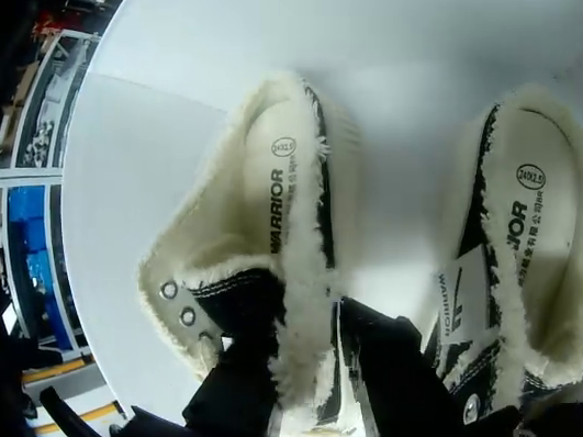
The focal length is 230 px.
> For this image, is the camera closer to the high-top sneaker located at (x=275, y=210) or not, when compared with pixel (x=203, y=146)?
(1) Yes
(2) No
1
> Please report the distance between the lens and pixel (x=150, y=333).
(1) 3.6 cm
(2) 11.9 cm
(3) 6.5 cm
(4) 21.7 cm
2
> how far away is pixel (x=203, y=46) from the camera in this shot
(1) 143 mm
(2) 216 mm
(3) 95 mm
3
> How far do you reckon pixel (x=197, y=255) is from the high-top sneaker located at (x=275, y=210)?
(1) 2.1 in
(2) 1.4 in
1
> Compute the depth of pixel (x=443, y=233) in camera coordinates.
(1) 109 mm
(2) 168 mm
1
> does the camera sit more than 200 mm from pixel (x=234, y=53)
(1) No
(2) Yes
1
